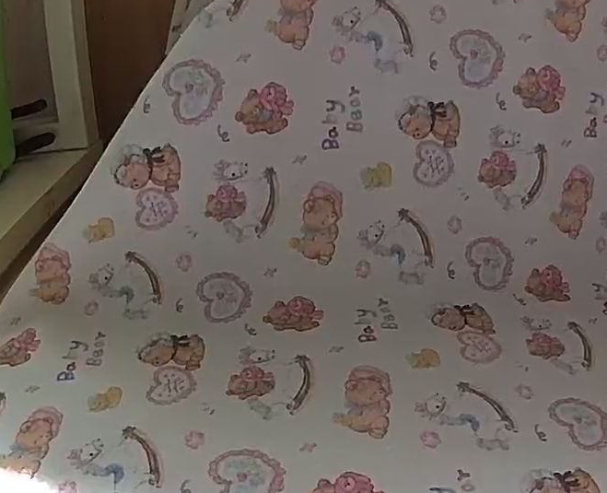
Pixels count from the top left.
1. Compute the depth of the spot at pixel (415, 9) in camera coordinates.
Close to 31.4 centimetres.
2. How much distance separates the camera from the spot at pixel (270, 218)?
I'd estimate 34.6 centimetres.
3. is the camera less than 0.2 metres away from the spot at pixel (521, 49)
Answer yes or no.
no
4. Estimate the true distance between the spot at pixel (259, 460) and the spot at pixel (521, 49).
About 27.7 centimetres, straight-line.
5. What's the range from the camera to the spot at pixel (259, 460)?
The spot at pixel (259, 460) sits about 23.7 centimetres away.
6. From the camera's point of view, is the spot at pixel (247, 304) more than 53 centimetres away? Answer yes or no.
no
